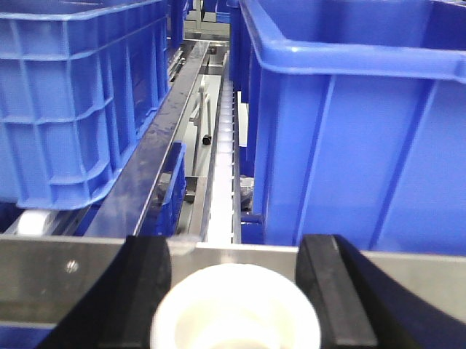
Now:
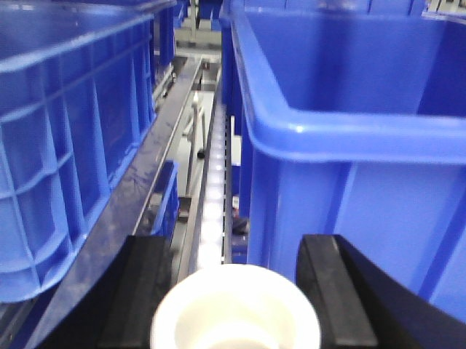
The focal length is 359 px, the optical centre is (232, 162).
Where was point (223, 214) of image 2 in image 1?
[233, 163]
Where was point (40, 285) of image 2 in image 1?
[90, 198]
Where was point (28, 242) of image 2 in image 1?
[82, 161]
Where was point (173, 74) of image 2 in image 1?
[182, 58]
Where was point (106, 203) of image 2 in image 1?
[135, 149]
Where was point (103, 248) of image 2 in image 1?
[136, 177]
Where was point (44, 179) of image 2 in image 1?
[94, 113]
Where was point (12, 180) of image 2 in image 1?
[74, 108]
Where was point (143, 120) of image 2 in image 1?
[160, 90]
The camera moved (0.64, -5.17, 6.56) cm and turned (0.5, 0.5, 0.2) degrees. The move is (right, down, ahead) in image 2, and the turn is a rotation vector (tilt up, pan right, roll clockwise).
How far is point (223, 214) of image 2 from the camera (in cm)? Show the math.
Same point in image 1: (233, 163)
Lens distortion: small
With the camera's turn undone = (233, 163) rotated by (-0.5, -0.5, -0.2) degrees = (230, 166)
Shift in y = 166 - 214 = -48 px
Pixels from centre = 166 - 162 = 4 px
Depth = (focal length * move down - pixels from centre * move ahead) / shift = (359 * (-5.17) - 4 * 6.56) / (-48) = (-1856.03 - 26.24) / (-48) = -1882.27 / (-48) = 39.2 cm
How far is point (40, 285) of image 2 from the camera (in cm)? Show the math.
Same point in image 1: (90, 198)
Lens distortion: small
With the camera's turn undone = (90, 198) rotated by (-0.5, -0.5, -0.2) degrees = (86, 202)
Shift in y = 202 - 285 = -83 px
Pixels from centre = 202 - 162 = 40 px
Depth = (focal length * move down - pixels from centre * move ahead) / shift = (359 * (-5.17) - 40 * 6.56) / (-83) = (-1856.03 - 262.4) / (-83) = -2118.43 / (-83) = 25.5 cm
